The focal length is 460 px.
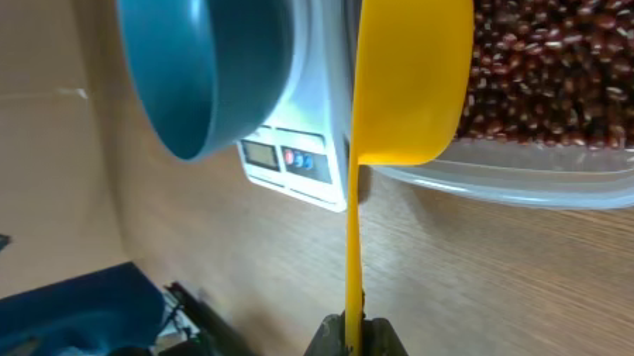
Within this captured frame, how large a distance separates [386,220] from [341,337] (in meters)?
0.249

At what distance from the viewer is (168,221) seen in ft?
2.568

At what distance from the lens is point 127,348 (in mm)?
628

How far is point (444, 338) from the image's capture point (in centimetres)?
30.6

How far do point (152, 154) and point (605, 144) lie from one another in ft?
2.343

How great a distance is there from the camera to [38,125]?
101.0 centimetres

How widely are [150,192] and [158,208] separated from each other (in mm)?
45

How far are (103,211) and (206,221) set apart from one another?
590 mm

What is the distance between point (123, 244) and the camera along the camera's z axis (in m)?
1.130

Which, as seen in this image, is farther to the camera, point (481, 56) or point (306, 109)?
point (306, 109)

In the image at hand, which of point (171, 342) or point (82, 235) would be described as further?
point (82, 235)

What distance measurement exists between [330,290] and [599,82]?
0.304m

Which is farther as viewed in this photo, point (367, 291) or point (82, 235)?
point (82, 235)

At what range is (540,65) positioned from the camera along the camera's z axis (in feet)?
0.583

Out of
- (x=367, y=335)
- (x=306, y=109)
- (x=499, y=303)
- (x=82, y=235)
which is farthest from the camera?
(x=82, y=235)

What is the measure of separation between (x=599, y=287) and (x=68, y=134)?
42.55 inches

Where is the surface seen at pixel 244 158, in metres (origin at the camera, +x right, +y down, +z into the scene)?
(-0.069, -0.019, 0.454)

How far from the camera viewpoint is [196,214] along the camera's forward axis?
0.662m

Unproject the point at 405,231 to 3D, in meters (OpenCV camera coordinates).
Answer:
(0.062, 0.037, 0.314)

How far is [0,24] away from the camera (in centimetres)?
94.1

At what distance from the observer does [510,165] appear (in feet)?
0.614

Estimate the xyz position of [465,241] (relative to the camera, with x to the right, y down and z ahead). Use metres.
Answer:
(0.091, 0.039, 0.271)

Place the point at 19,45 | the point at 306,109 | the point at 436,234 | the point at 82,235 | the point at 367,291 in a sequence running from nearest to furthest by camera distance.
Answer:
the point at 436,234 → the point at 306,109 → the point at 367,291 → the point at 19,45 → the point at 82,235
